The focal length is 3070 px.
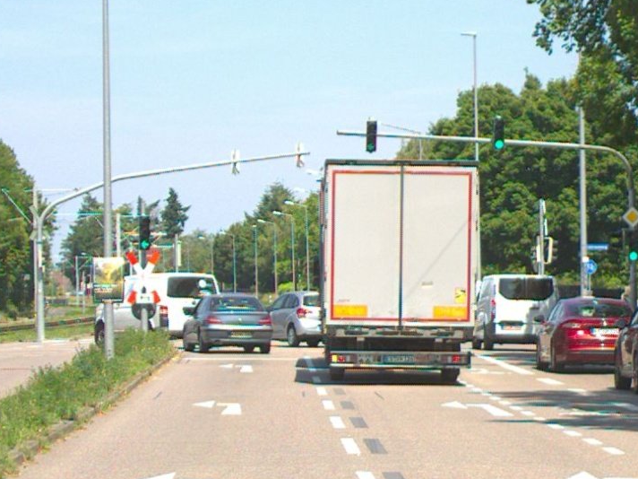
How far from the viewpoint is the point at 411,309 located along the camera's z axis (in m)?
51.1

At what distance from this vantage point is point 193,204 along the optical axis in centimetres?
7288

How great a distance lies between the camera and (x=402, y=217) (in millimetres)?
51101

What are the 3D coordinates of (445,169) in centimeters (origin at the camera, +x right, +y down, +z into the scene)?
(212, -117, 5121)

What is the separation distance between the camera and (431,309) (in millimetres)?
51079

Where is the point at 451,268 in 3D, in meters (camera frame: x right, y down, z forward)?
(2.20, 0.48, 51.07)

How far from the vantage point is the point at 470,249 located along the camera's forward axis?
51.1m

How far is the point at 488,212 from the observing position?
5112cm

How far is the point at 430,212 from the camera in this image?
51.1 m

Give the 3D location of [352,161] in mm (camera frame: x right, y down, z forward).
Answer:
(554, -1284, 51249)

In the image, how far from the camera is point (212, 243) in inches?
2871

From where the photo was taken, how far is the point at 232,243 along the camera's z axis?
72.6 meters
